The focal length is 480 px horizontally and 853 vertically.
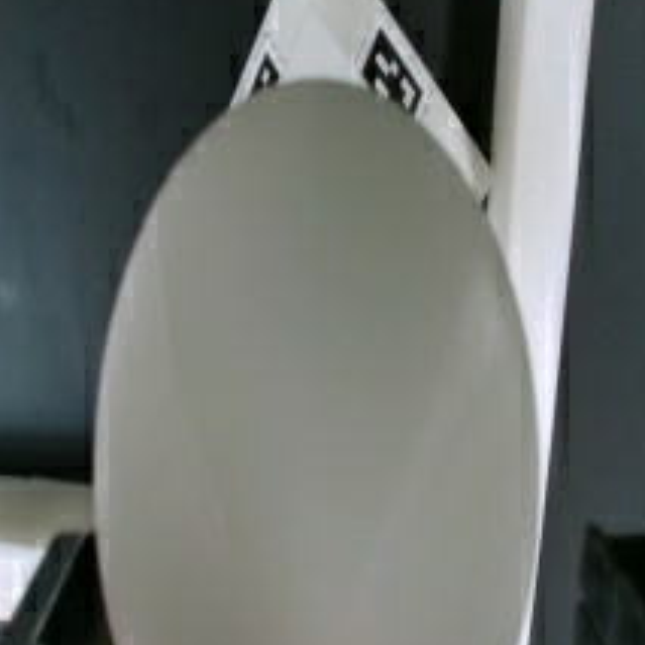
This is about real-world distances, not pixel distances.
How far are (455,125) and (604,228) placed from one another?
6.6 cm

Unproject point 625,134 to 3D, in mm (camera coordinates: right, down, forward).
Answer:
(115, -40, 180)

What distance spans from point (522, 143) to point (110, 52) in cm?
15.5

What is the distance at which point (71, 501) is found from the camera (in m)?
0.215

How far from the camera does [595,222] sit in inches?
7.36

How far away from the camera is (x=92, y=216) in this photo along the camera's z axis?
203 millimetres

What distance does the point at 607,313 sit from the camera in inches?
7.60

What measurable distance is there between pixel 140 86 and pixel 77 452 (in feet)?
0.335

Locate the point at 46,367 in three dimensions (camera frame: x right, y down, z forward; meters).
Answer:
(-0.124, 0.011, 0.218)

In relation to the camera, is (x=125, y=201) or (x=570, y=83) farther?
(x=125, y=201)

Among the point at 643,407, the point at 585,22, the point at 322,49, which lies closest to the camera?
the point at 585,22

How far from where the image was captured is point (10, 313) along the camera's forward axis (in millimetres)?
214

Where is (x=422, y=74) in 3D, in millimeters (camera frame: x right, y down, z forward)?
(37, -51, 175)

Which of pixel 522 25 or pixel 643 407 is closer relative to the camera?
pixel 522 25

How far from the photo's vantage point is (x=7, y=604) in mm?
207

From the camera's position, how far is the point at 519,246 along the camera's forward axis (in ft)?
0.530

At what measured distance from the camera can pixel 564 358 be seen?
19.8 cm

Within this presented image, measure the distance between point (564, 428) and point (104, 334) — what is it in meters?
0.201

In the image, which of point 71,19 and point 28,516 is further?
point 28,516

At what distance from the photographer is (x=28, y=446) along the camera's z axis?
0.744ft

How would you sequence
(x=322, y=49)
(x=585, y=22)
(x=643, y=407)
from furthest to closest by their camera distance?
(x=643, y=407)
(x=322, y=49)
(x=585, y=22)

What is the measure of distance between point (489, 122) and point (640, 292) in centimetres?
7.4
